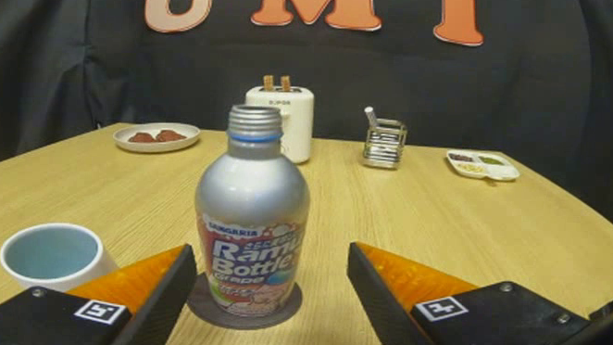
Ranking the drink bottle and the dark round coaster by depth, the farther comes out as the dark round coaster.
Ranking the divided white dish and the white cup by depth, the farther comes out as the divided white dish.
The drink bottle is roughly 6.3 cm across.
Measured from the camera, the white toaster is 56.0 cm away.
